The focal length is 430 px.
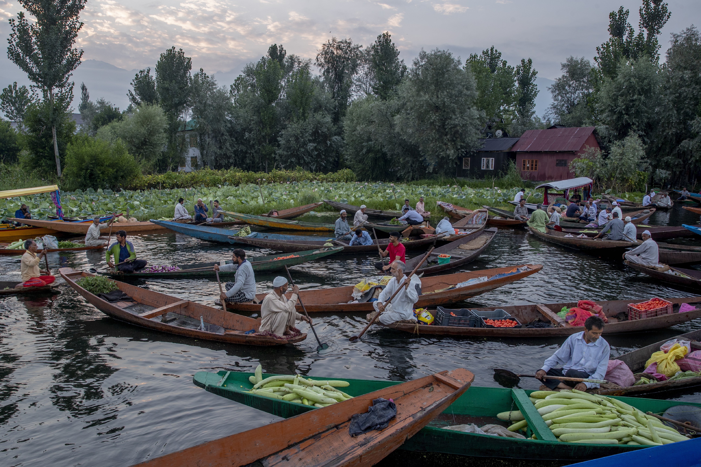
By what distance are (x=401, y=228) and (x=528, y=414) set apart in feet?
42.5

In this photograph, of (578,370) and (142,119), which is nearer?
(578,370)

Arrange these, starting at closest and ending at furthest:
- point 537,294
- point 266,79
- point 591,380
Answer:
point 591,380 → point 537,294 → point 266,79

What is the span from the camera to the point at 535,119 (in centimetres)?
5422

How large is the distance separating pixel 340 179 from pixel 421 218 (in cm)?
2575

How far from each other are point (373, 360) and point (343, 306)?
1.69m

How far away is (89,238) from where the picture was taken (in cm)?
1545

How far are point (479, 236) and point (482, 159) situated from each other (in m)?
23.5

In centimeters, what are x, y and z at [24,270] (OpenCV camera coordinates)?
(-782, 89, 1027)

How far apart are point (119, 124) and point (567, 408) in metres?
41.2

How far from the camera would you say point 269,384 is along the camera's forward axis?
208 inches

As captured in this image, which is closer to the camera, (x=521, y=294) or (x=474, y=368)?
(x=474, y=368)

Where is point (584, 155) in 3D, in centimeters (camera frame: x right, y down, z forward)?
(1652, -549, 3025)

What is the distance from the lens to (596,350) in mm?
5473

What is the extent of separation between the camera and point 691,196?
28203 mm

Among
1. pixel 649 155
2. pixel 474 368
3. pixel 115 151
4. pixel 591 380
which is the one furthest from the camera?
pixel 649 155

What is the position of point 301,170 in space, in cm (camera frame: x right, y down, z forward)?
(-478, -616, 4197)

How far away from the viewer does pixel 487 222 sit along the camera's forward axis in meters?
20.2

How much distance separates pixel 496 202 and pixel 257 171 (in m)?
30.7

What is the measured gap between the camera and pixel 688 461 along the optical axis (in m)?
3.89

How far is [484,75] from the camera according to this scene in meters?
45.0

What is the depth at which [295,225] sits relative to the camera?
19.0 m

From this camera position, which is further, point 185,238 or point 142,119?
point 142,119
